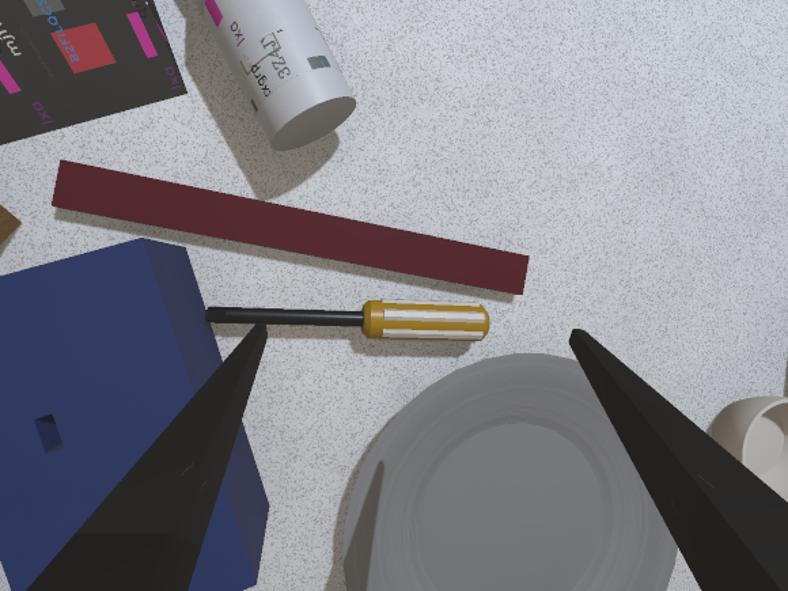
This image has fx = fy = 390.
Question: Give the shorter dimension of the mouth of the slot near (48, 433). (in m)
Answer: 0.007 m

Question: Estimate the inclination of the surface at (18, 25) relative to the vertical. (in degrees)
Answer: 55°

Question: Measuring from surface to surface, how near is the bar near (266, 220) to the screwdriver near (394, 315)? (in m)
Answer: 0.009 m

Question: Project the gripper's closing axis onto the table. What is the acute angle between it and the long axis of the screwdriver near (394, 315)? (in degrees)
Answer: 2°

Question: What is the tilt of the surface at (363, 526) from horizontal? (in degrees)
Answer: 11°

